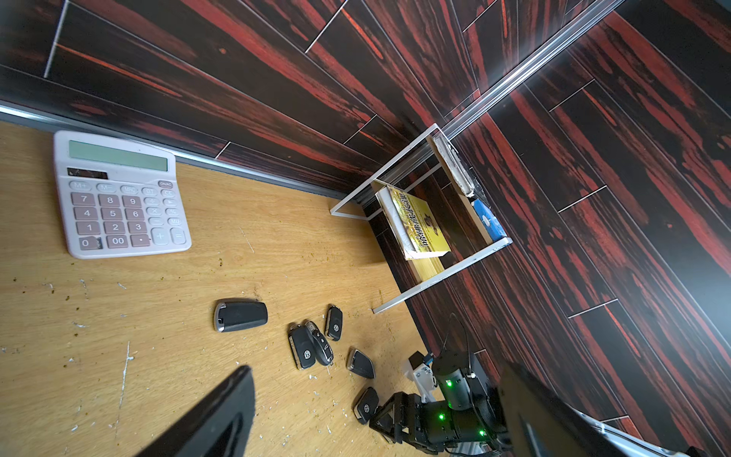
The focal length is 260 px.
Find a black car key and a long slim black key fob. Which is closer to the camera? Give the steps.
Black car key: at (333, 326), depth ≈ 51.4 cm
Long slim black key fob: at (237, 315), depth ≈ 37.7 cm
Comparison: 37.7 < 51.4
Closer: long slim black key fob
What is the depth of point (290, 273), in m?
0.517
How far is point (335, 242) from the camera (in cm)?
69.1
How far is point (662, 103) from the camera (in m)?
0.573
